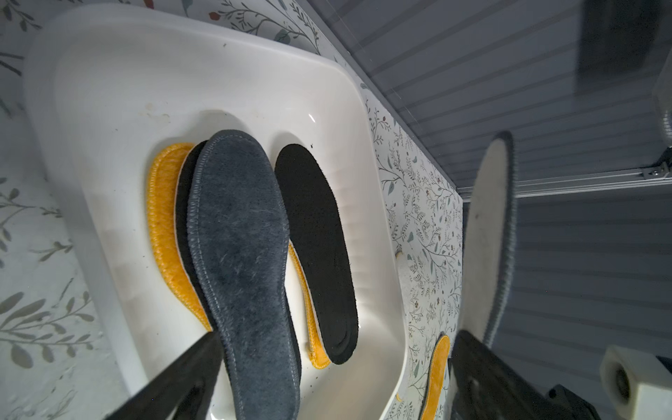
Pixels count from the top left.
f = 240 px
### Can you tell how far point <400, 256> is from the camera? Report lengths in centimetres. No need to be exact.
45 cm

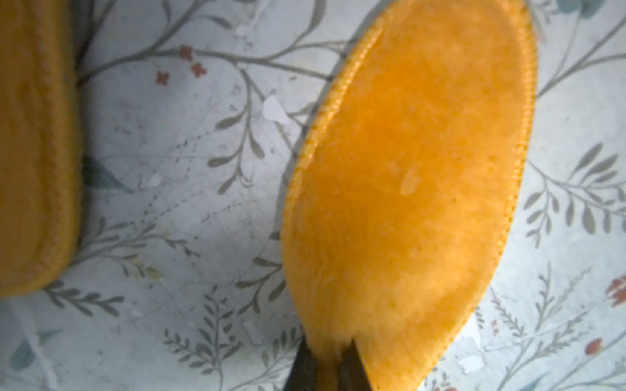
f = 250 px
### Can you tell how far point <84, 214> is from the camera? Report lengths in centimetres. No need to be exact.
8 cm

